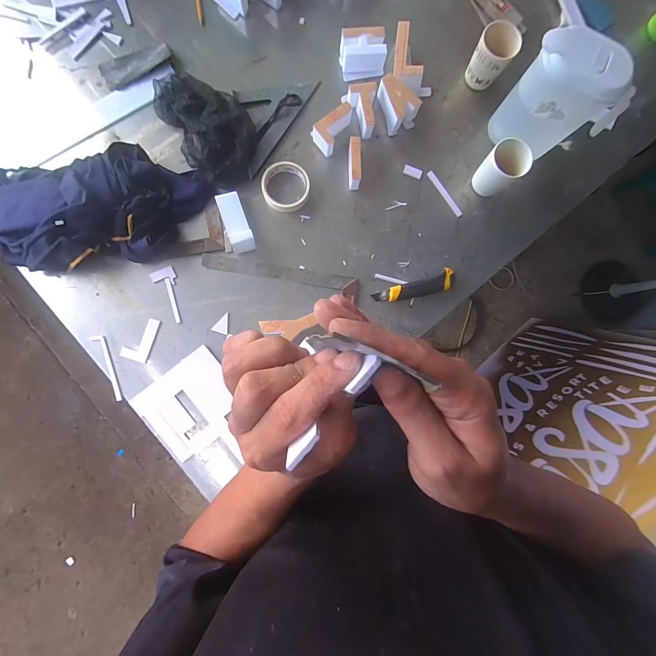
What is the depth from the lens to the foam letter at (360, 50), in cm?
63.0
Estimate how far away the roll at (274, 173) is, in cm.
60.8
